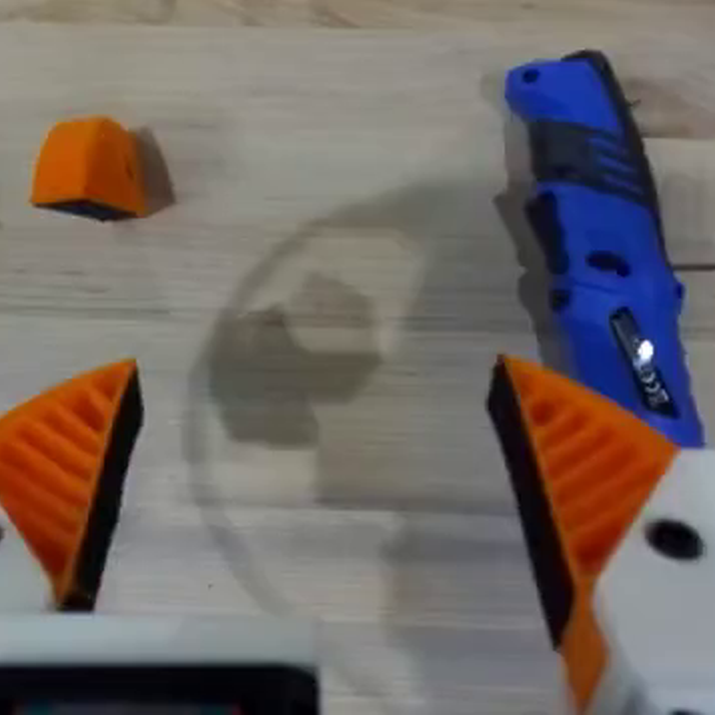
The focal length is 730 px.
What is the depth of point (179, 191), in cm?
34.5
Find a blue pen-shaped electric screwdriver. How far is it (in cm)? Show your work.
Pixel: (591, 205)
Edges: (552, 271), (664, 241)
Size in pixels = √((664 − 552)² + (271 − 241)²) = 116 px
Actual size ≈ 4.6 cm
Depth = focal length × actual size / size in pixels = 730 × 4.6 / 116 = 28.9 cm
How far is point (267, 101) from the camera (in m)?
0.340
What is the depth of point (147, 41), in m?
0.340
